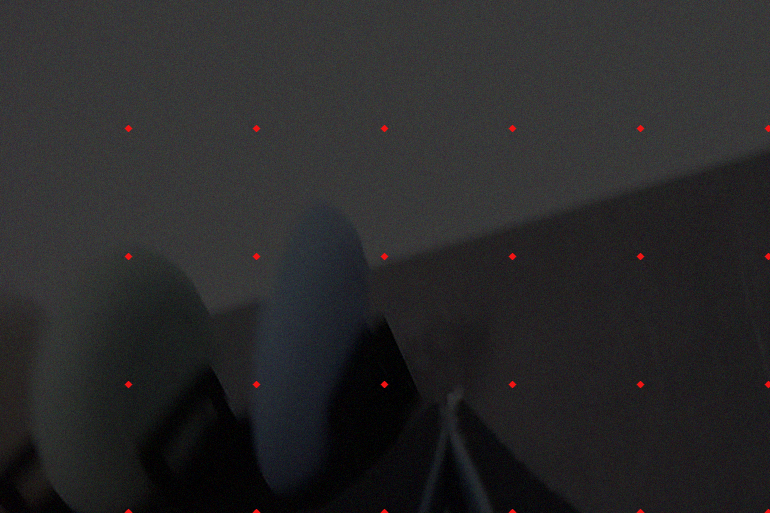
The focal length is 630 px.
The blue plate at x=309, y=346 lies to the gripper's left.
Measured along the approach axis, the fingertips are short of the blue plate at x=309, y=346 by 0.22 m.
